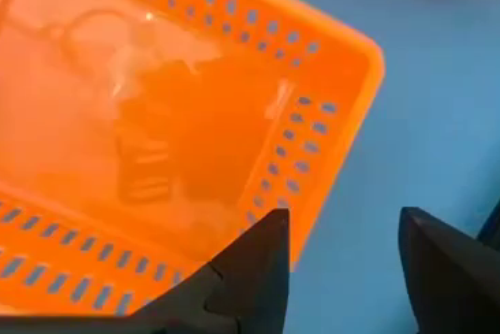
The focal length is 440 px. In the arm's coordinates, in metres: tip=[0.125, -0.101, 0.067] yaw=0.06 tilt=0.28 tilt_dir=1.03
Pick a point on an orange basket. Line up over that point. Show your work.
Orange basket: at (118, 99)
Spot straight below the gripper: (297, 169)
Gap right in the picture: about -0.070 m
Gap up in the picture: about 0.029 m
Picture right, in the arm's axes = (cos(yaw), sin(yaw)) = (cos(0.06), sin(0.06)) = (0.998, 0.060)
Picture up, in the arm's axes = (-sin(yaw), cos(yaw)) = (-0.060, 0.998)
Move = gap right * picture right + gap up * picture up = -0.070 * (0.998, 0.060) + 0.029 * (-0.060, 0.998) = (-0.072, 0.025) m
Target = tip + move = (0.125, -0.101) + (-0.072, 0.025) = (0.053, -0.076) m
Distance to move = sqrt((-0.072)^2 + 0.025^2) = 0.076 m
Lined up before moving (within 0.02 m)? 0.076 >= 0.02, so no
